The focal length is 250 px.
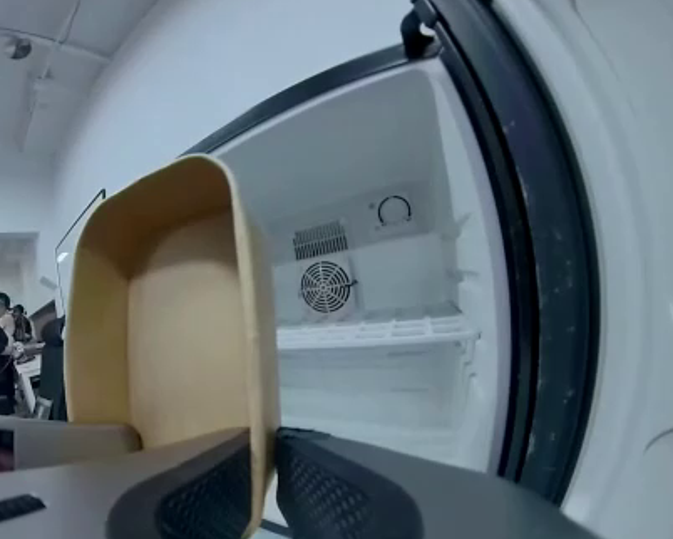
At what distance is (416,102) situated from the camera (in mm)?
189

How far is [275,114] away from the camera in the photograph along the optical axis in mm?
194

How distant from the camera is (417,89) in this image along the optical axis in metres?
0.18

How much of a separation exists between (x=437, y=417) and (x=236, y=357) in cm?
36.5

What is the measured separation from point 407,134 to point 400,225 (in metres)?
0.15

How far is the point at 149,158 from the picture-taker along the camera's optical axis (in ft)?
3.15

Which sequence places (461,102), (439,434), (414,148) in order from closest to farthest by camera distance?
(461,102) → (414,148) → (439,434)

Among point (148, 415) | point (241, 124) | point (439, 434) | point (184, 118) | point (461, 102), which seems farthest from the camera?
point (184, 118)

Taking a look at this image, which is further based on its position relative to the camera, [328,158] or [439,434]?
[439,434]

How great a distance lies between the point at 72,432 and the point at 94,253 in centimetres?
10.6

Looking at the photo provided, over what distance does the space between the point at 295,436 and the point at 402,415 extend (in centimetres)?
35.4

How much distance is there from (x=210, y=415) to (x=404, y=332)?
0.582 feet

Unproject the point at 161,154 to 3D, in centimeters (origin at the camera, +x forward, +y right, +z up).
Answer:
(92.7, -74.9, 55.3)

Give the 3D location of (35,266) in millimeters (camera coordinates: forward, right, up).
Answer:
(1706, -3538, 187)

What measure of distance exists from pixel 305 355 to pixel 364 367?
0.337 ft

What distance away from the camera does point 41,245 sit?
5.394ft

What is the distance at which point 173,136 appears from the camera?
2.954 ft

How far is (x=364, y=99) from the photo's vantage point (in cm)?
18.7

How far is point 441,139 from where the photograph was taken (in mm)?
192

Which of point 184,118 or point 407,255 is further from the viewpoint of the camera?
point 184,118

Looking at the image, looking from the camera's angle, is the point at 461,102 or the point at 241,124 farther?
the point at 241,124

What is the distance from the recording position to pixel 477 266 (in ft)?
0.58

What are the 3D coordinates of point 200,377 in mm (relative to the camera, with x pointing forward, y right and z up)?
(115, -72, -59)
